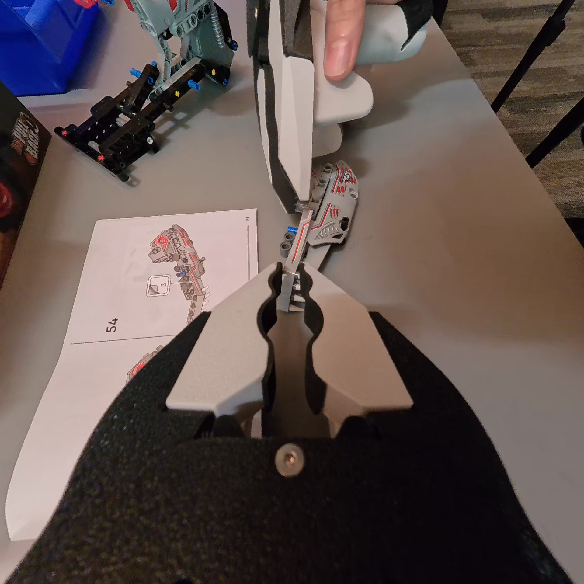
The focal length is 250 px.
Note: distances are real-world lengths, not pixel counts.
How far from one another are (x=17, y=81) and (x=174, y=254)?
0.26m

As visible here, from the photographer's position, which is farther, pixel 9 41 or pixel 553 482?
pixel 9 41

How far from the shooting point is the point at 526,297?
0.17m

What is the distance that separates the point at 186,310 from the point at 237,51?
0.31 metres

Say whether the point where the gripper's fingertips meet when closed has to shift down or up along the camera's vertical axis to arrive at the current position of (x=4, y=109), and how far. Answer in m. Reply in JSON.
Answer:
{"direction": "up", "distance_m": 0.128}

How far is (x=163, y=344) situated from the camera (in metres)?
0.16

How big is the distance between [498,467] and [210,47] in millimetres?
333

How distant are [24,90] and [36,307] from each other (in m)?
0.25

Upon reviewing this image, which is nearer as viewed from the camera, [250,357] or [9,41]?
[250,357]

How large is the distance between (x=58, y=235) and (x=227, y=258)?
0.446 ft

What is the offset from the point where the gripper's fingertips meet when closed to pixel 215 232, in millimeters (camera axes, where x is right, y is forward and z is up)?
(-59, 38, 32)

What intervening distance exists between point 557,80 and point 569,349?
2.36 meters

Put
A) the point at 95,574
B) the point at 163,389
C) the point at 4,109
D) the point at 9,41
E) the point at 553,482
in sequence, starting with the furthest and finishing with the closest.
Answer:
the point at 9,41 → the point at 4,109 → the point at 553,482 → the point at 163,389 → the point at 95,574

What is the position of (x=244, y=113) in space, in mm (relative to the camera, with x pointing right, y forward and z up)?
(-48, 243, 177)

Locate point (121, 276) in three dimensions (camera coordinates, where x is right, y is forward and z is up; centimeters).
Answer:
(-12.3, 17.7, 1.1)

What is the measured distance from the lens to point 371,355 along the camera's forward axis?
79 millimetres

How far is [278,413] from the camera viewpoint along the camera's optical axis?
14.3cm

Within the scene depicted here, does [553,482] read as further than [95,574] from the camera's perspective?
Yes

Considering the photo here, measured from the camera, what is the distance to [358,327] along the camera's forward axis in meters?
0.09

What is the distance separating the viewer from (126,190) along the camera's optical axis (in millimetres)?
207

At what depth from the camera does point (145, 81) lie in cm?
20.7

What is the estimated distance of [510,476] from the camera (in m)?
0.13

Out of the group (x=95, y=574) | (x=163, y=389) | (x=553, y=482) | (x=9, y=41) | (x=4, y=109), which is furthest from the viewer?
(x=9, y=41)

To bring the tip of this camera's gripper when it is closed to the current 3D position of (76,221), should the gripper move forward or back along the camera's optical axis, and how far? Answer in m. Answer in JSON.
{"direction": "forward", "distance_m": 0.043}

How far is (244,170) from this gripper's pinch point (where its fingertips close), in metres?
0.12

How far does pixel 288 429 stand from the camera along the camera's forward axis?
0.14 m

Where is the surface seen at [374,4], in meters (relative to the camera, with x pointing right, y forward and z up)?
(0.047, 0.141, 0.165)
